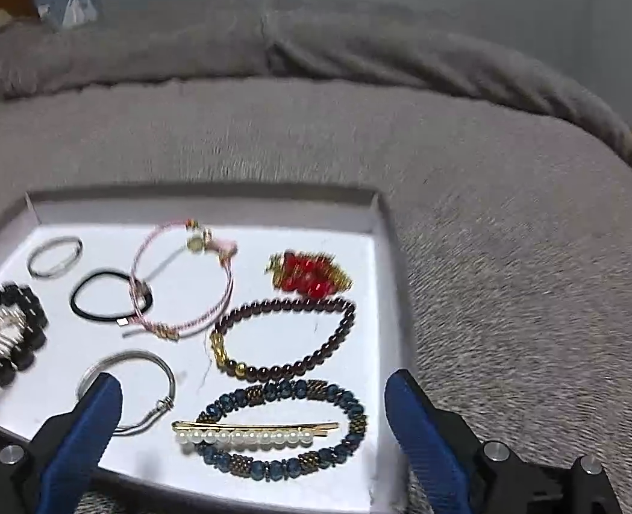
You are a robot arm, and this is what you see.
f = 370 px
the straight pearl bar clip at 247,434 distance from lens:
137 mm
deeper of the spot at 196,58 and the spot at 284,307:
The spot at 196,58
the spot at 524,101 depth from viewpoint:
550 mm
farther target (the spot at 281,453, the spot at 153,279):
The spot at 153,279
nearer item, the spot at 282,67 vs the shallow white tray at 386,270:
The shallow white tray at 386,270
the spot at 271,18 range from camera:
637 mm
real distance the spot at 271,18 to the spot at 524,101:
505 mm
